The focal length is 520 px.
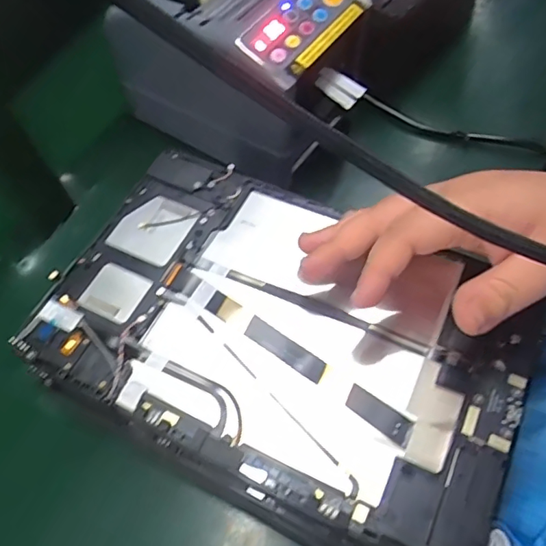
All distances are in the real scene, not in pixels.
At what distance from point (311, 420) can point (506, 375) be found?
9.2 cm

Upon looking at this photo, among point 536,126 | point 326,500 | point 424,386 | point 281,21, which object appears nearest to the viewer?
point 326,500

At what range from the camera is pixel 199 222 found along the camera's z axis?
29.9 centimetres

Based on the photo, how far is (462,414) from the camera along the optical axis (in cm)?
23.3

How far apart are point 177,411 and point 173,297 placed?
0.199 ft

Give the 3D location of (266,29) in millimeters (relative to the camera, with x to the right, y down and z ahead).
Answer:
(-4, -163, 343)

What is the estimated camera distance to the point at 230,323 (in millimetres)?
267

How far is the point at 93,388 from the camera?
255mm

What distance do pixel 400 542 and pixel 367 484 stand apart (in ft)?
0.082

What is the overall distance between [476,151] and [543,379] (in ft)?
0.818

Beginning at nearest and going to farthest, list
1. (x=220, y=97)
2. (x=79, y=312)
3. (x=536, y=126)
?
(x=79, y=312) < (x=220, y=97) < (x=536, y=126)

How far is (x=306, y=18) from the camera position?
352mm

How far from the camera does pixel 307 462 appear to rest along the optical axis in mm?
231

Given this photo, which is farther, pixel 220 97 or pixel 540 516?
pixel 220 97

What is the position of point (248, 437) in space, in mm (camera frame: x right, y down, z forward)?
(-11, 74, 238)

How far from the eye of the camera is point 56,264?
433mm

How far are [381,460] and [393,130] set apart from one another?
33.6 cm

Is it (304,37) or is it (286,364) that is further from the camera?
(304,37)

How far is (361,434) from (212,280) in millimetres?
110

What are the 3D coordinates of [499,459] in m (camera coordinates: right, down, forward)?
(0.097, 0.080, 0.222)

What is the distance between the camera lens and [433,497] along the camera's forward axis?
0.217 m

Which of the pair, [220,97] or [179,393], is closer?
[179,393]

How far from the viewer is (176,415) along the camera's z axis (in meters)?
0.244
